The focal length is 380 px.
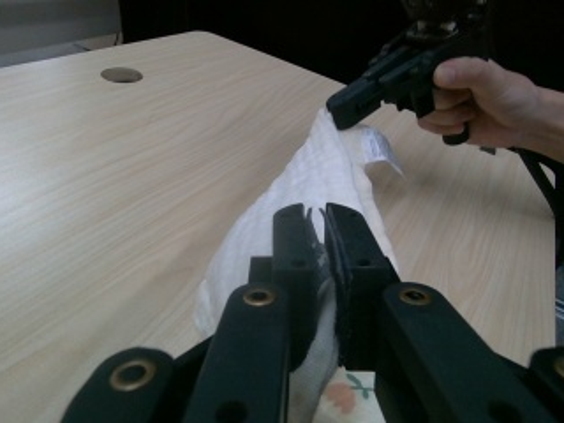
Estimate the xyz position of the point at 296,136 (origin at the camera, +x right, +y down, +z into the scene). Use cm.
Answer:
(1.7, -8.5, 43.3)

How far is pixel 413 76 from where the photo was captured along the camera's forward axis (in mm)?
281

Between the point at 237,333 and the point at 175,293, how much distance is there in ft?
0.633

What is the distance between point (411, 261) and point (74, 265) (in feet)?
0.809

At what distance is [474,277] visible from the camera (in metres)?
0.309

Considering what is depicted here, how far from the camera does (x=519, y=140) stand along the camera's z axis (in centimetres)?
34.6

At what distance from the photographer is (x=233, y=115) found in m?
0.441

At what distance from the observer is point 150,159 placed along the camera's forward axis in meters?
0.347

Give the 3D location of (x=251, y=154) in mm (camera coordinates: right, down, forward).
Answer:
(-31, -58, 385)

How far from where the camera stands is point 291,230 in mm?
96

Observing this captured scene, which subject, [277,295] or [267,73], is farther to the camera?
[267,73]

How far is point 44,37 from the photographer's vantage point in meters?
1.327

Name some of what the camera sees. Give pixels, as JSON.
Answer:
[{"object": "fabric", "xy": [302, 192]}]

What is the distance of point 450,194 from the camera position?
39.9 centimetres

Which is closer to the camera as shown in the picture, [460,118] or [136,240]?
[136,240]

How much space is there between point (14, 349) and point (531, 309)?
345 millimetres

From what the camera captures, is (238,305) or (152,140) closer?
(238,305)

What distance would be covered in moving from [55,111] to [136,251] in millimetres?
213
